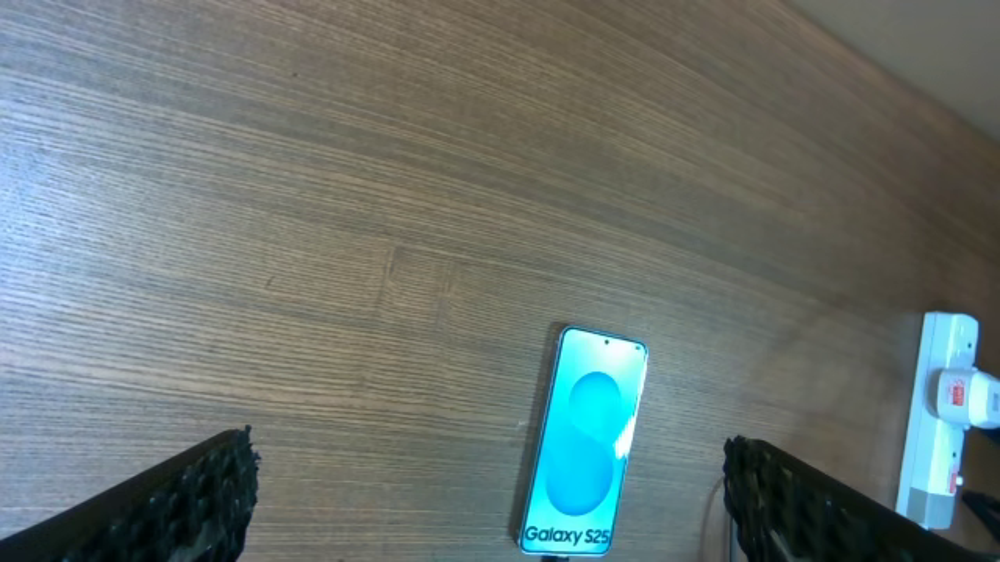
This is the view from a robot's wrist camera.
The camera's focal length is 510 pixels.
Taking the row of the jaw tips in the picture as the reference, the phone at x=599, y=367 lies above it.
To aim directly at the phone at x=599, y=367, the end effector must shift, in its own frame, down.
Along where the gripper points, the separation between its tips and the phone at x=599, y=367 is 8.2 inches.
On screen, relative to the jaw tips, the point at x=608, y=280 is higher.
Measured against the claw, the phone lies right.
